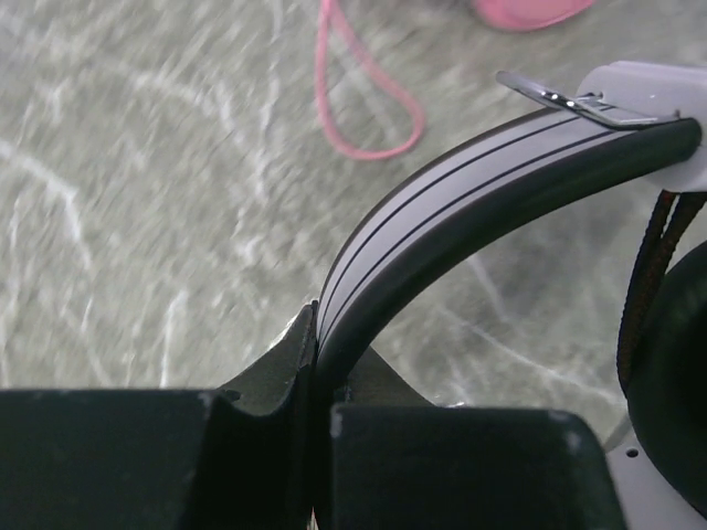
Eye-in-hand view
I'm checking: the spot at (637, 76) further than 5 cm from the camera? yes
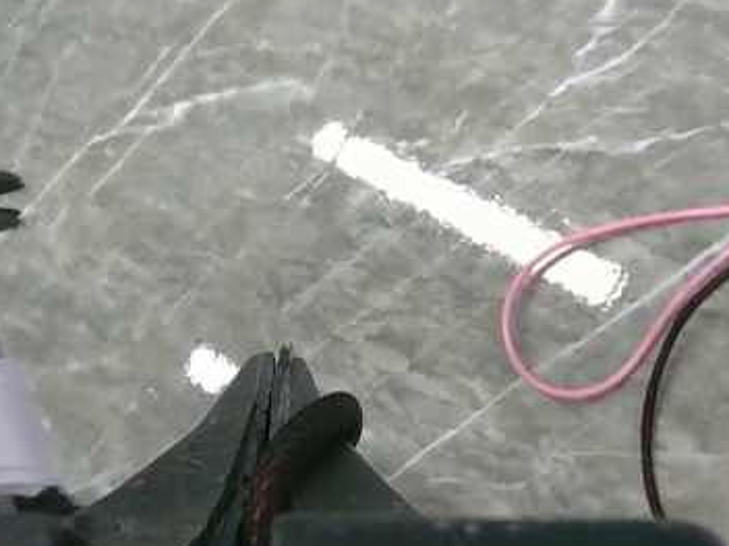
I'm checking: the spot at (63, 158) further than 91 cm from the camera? no
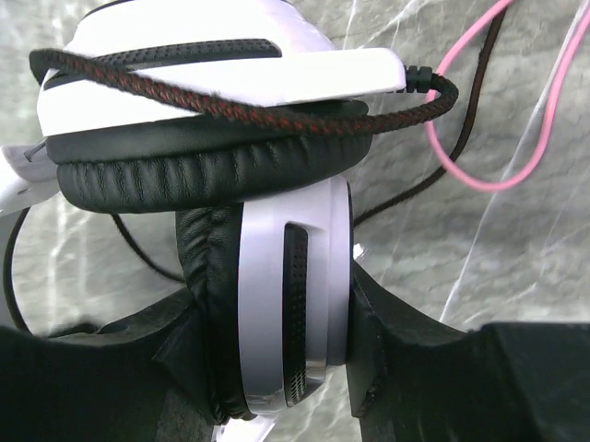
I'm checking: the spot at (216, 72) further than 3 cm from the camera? yes
